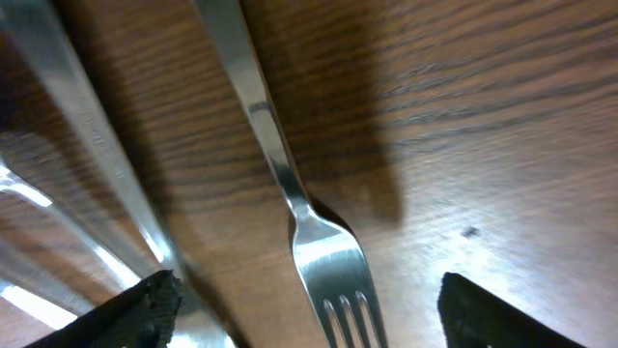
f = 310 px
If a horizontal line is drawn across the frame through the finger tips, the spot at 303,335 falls below it.
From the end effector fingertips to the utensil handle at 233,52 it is 0.077 m.
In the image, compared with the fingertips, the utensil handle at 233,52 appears higher.
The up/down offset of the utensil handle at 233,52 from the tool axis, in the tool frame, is 0.064 m up.
